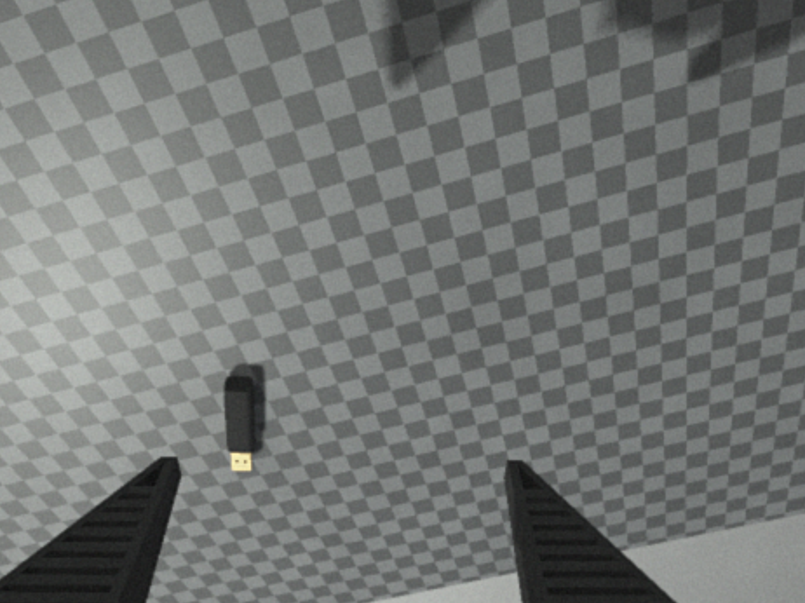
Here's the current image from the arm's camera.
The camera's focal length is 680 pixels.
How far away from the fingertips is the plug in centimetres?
12.3
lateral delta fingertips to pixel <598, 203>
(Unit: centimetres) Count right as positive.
+8.4
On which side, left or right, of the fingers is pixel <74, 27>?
left
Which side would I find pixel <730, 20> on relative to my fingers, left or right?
right
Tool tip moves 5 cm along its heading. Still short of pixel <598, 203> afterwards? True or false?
True.
